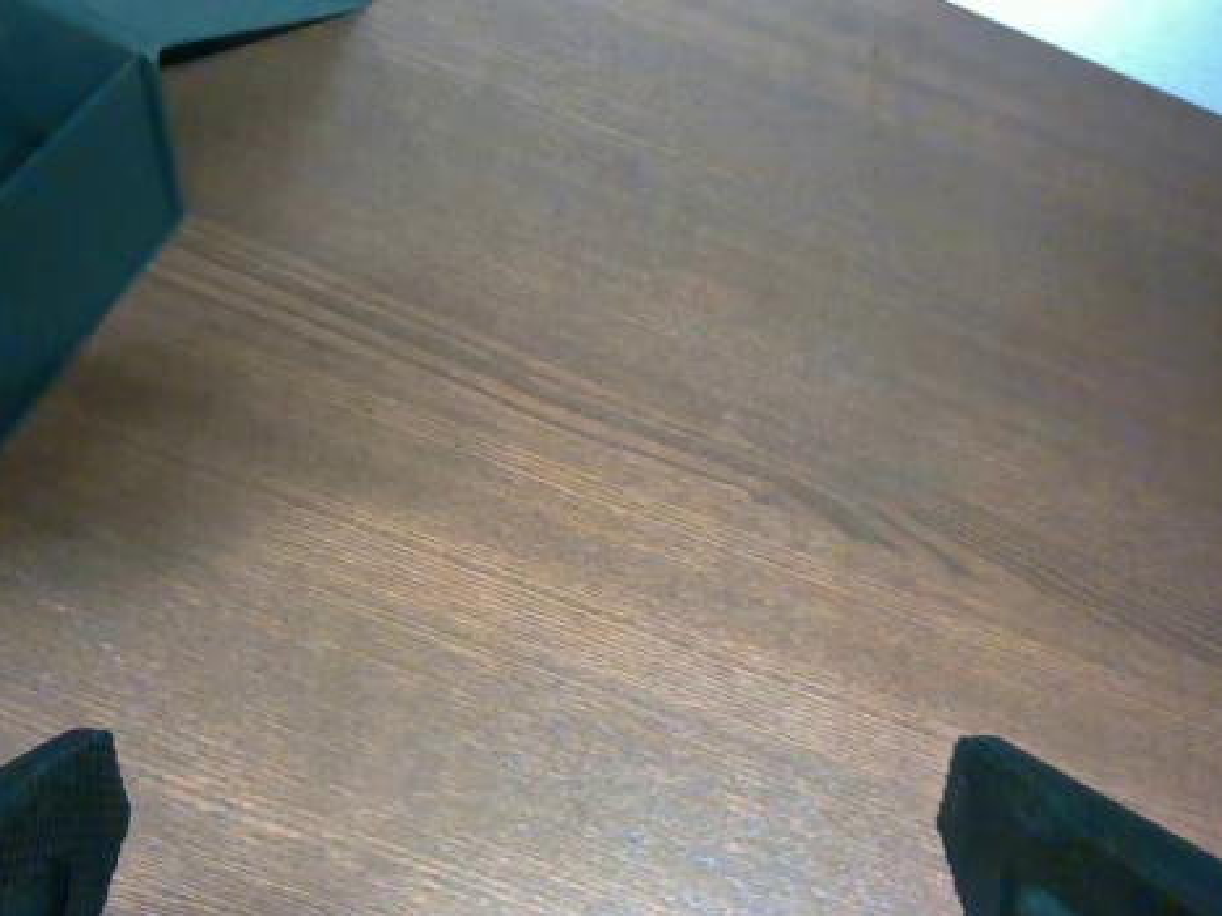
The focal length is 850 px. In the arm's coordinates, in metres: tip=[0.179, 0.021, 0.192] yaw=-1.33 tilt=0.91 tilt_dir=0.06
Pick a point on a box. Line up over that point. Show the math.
Box: pixel (35, 208)
Going straight down, the gripper lands at: (389, 852)
Gap right in the picture ≈ -0.132 m
Gap up in the picture ≈ 0.181 m
Picture right, in the arm's axes = (cos(yaw), sin(yaw)) = (cos(-1.33), sin(-1.33)) = (0.238, -0.971)
Picture up, in the arm's axes = (-sin(yaw), cos(yaw)) = (0.971, 0.238)
Move = gap right × picture right + gap up × picture up = -0.132 × (0.238, -0.971) + 0.181 × (0.971, 0.238) = (0.144, 0.171) m
Goal = tip + move = (0.179, 0.021) + (0.144, 0.171) = (0.323, 0.192) m
Distance to move = √(0.144² + 0.171²) = 0.224 m
Lined up before the move (within 0.02 m)? 0.224 ≥ 0.02, so no
